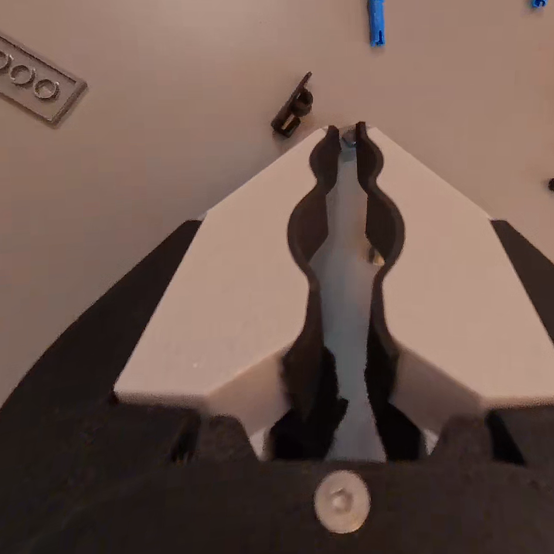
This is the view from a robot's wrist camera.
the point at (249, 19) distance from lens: 14.8 cm
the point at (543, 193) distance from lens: 15.3 cm
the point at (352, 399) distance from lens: 15.6 cm
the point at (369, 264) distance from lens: 15.4 cm
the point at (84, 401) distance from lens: 7.2 cm
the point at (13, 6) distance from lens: 14.6 cm
